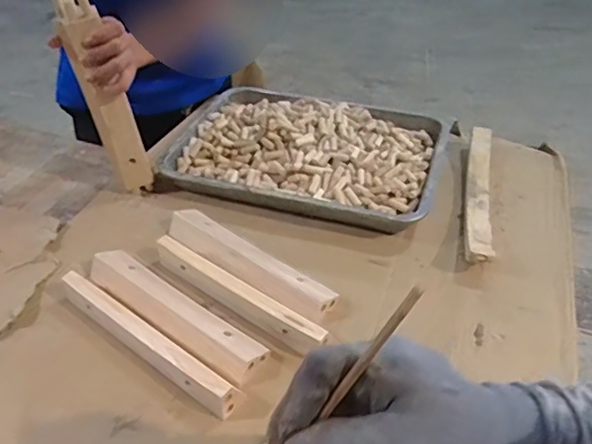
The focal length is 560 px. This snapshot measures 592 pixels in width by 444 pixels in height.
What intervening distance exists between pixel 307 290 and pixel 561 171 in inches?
18.56

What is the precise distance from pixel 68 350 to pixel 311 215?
1.151 ft

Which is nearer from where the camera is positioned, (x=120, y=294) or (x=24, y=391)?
(x=24, y=391)

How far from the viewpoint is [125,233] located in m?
0.755

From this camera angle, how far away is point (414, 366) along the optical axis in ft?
0.890

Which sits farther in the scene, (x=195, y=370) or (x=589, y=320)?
(x=589, y=320)

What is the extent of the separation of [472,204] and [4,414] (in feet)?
2.008

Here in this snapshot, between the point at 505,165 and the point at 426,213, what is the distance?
0.702ft

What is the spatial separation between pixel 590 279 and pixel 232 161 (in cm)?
144.3

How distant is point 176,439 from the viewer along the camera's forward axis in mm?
525

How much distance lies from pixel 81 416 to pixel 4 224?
0.327m

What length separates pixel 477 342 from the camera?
608mm

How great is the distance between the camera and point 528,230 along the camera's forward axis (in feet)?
2.473

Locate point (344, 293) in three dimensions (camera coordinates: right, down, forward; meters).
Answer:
(0.057, 0.085, 0.666)

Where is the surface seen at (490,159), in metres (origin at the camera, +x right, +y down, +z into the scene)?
(0.303, -0.097, 0.865)

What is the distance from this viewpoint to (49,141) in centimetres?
93.5

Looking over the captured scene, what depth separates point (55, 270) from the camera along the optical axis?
2.255ft

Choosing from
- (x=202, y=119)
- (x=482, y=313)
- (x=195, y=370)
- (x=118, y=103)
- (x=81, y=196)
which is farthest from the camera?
(x=202, y=119)

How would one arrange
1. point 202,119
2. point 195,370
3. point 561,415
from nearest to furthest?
point 561,415, point 195,370, point 202,119

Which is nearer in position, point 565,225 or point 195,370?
point 195,370

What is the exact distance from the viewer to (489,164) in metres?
0.849

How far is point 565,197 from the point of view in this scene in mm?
812

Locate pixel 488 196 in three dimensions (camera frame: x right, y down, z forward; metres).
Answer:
(0.278, -0.037, 0.801)
